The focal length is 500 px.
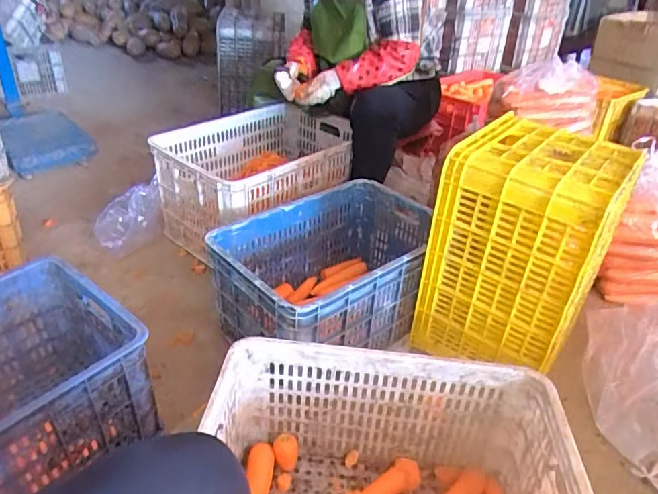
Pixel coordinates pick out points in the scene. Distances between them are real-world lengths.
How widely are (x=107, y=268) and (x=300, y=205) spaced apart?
0.635m

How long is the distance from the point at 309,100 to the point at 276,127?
0.252 metres

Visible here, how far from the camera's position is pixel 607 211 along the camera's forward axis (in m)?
0.829

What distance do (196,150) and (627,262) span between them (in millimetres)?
1372

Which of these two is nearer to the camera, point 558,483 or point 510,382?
point 558,483

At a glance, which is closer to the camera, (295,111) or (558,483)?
(558,483)

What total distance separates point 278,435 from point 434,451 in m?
0.296

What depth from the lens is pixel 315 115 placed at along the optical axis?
181.9cm

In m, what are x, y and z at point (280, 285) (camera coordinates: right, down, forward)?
(-0.130, 0.103, 1.333)

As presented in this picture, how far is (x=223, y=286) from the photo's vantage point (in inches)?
46.17

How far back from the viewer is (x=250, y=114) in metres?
1.940

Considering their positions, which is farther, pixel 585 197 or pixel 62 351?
pixel 62 351

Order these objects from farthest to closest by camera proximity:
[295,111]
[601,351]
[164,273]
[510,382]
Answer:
1. [295,111]
2. [164,273]
3. [601,351]
4. [510,382]

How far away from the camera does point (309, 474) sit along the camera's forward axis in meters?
0.933

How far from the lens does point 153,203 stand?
1627 mm

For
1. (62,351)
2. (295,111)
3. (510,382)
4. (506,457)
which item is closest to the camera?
(510,382)

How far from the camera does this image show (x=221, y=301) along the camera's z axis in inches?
47.25

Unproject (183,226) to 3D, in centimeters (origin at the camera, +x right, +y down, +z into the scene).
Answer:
(-45.1, -6.4, 154.8)

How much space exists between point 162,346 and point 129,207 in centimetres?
49.9

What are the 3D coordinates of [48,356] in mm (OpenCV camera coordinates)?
(-624, 242, 1108)

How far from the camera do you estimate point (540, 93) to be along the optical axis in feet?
4.508

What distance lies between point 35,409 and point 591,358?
1195mm

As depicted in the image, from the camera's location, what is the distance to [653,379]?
3.846 feet
